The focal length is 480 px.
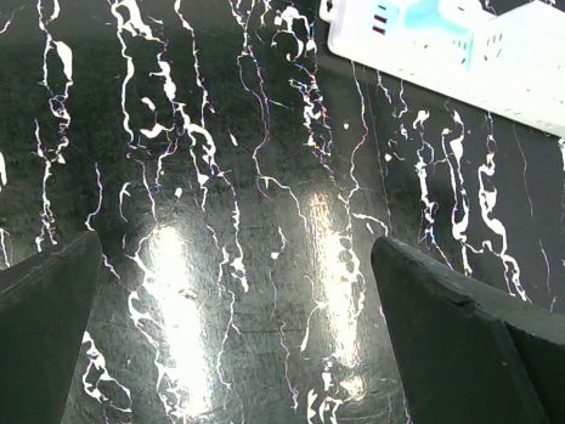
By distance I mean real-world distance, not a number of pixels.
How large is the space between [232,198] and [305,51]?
0.456ft

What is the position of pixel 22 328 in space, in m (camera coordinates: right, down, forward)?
(-0.054, 0.024, 0.095)

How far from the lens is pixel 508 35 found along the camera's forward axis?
39.1 centimetres

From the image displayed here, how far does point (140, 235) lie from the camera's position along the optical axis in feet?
1.084

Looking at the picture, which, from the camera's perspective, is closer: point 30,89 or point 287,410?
point 30,89

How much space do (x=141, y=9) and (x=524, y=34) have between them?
11.64 inches

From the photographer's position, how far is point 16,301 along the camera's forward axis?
91 mm

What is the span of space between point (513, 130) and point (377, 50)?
0.191m

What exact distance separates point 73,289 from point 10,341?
0.033m

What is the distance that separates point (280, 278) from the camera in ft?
1.234

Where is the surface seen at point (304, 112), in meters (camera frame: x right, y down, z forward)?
(0.017, -0.082, 0.389)

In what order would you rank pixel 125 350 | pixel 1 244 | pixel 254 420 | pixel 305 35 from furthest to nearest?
pixel 305 35
pixel 254 420
pixel 125 350
pixel 1 244

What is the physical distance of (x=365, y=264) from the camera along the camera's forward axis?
0.410 meters

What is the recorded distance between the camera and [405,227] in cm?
42.8

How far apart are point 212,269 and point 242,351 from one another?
6.7cm

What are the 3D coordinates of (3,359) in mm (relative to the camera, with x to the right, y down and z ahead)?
(-53, 28, 87)

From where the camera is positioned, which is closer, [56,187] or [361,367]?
[56,187]

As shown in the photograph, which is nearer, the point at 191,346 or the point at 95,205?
the point at 95,205

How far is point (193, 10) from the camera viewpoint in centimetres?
35.0

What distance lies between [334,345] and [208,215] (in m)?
0.150

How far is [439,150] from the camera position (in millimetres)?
447

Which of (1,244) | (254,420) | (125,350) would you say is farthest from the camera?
(254,420)

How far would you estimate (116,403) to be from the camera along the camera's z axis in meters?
0.322
